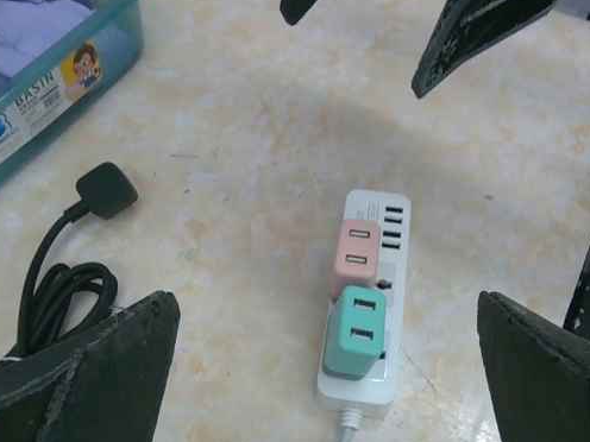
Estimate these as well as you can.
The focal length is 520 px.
1. To keep clear of the black plug seen at (x=105, y=190), should the operator jog the gripper to the left or right, as seen in the camera image?
a. right
b. left
a.
2. For a vector drawn from the teal plug seen at (x=353, y=336) to the black plug seen at (x=105, y=190) in image coordinates, does its horizontal component point right or left?
a. right
b. left
b.
3. For a loop over y counting up from 0 in top-left-origin pixel coordinates, which is reached first, the teal plug seen at (x=353, y=336) or the black plug seen at (x=105, y=190)?
a. the black plug
b. the teal plug
a.
